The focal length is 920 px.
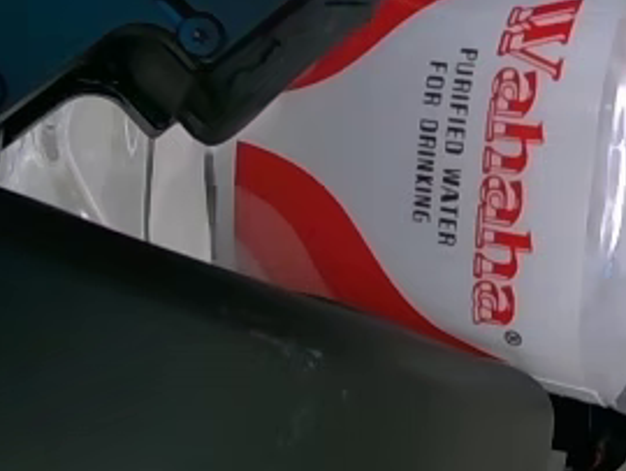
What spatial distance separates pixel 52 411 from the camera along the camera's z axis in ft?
0.20

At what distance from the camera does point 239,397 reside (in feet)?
0.22

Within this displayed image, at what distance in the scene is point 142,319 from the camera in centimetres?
6.3

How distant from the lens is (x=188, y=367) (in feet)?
0.21

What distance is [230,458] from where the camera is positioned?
0.07 meters

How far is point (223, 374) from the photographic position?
0.07m

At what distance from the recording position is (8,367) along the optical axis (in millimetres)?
58
